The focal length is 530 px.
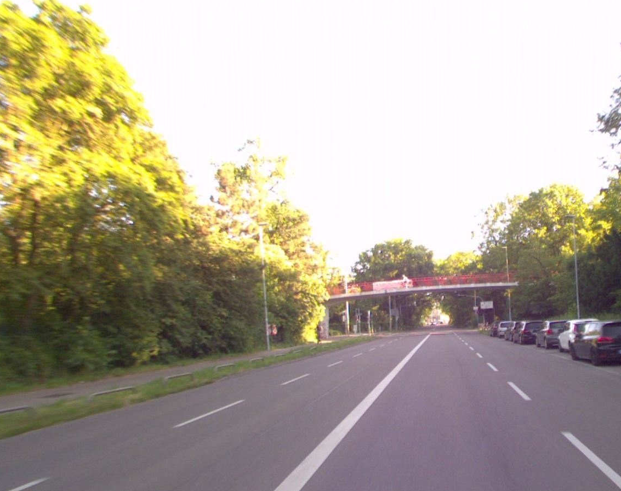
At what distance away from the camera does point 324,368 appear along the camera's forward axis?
65.1ft

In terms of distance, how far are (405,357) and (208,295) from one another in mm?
12095

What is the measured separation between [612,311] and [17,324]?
29.9m

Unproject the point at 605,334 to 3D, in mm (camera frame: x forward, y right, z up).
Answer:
(14915, 9202, -2680)

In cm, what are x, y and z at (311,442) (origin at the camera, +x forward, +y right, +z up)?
(679, 3, -252)

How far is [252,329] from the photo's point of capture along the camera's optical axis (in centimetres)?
3323

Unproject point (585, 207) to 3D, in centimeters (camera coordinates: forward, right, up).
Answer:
(6523, 3628, 534)

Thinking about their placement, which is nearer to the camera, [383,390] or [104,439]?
[104,439]

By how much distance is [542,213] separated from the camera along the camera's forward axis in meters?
68.2

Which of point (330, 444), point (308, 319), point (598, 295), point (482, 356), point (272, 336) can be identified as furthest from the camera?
point (308, 319)

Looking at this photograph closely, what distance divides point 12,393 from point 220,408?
817cm

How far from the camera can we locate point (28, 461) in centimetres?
767

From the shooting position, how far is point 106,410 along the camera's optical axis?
12691mm

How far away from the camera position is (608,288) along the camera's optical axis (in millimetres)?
30504

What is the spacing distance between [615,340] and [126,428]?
1339 cm

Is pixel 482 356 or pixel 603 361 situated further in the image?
pixel 482 356

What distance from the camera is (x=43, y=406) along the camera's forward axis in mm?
13141

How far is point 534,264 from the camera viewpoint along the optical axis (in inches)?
2006

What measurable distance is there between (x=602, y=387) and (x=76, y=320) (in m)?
20.0

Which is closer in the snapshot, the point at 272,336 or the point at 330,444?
the point at 330,444

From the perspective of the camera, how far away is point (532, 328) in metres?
30.0

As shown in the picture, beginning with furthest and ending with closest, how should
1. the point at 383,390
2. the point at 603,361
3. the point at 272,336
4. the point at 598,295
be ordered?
the point at 272,336, the point at 598,295, the point at 603,361, the point at 383,390

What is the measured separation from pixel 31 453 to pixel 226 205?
3110cm
